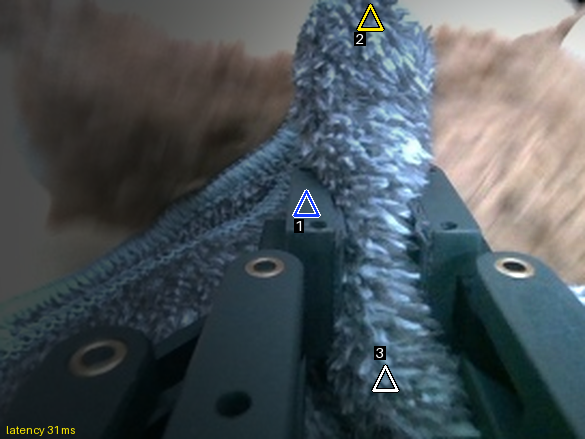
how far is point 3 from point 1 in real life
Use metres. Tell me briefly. About 0.04 meters.
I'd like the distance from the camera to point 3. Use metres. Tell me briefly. Roughly 0.08 meters from the viewpoint.
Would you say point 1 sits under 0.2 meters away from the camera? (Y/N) Y.
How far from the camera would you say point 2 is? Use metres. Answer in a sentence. The camera is 0.10 meters from point 2.
